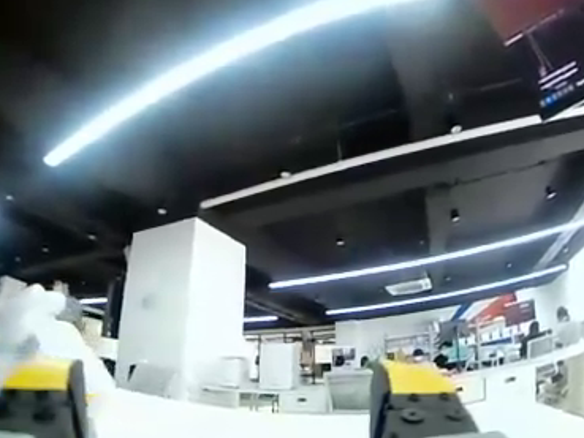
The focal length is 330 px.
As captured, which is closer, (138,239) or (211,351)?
(211,351)

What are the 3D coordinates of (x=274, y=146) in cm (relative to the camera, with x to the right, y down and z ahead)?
(-15.3, -68.7, 309.9)

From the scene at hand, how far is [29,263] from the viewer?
178.22 inches

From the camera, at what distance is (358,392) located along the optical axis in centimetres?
200.7

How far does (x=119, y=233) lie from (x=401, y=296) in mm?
4618

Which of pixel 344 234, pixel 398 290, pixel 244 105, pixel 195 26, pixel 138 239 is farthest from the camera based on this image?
pixel 398 290

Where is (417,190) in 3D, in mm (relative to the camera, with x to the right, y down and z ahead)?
(1464, -326, 3677)

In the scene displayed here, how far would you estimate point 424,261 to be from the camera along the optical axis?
5018 millimetres

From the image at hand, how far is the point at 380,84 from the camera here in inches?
100.21

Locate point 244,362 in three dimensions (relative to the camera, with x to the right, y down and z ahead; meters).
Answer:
(-0.395, 1.319, 2.825)

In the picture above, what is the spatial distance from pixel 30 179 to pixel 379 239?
15.138 ft

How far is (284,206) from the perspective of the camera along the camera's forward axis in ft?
12.172

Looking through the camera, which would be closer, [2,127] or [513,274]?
[2,127]

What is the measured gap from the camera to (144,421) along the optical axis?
72.4 cm

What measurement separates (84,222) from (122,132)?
185.8 cm

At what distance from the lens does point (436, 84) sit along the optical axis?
248.4 centimetres

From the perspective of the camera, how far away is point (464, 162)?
10.324 feet

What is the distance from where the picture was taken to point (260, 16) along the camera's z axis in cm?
197.6

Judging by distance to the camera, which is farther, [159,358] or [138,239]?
[138,239]

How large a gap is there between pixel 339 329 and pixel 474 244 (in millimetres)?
2604

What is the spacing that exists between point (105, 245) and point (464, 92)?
15.735 feet

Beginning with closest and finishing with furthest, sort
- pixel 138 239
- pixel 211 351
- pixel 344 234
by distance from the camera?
pixel 211 351, pixel 138 239, pixel 344 234

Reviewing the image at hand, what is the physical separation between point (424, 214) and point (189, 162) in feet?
9.688
